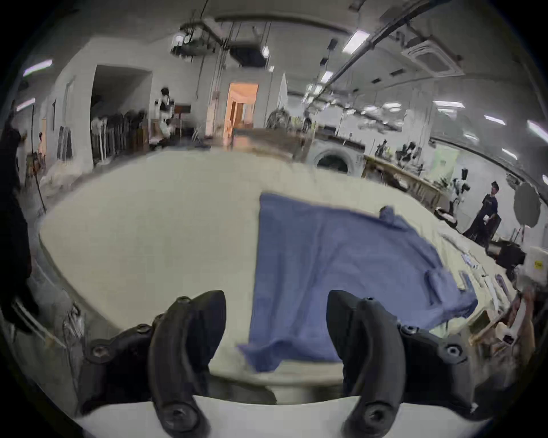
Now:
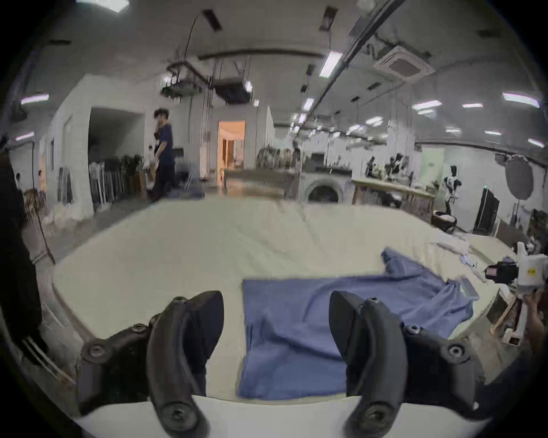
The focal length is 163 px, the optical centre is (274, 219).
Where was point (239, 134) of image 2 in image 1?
[250, 97]
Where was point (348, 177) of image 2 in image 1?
[360, 152]
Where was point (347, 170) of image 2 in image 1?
[360, 145]
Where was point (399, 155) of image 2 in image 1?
[412, 144]
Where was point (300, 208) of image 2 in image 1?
[310, 172]
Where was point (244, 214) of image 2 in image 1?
[251, 168]
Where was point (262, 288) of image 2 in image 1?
[270, 242]
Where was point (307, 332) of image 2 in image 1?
[319, 298]
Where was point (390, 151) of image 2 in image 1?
[404, 139]
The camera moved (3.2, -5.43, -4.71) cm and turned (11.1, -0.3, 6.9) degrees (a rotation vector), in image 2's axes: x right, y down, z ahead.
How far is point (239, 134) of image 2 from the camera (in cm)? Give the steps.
In image 1: (250, 97)
Lens distortion: too large to triangulate
Estimated depth ~ 594.5 cm
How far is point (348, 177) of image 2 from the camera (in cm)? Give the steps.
In image 1: (360, 152)
Lens distortion: too large to triangulate
Estimated depth ~ 163.0 cm
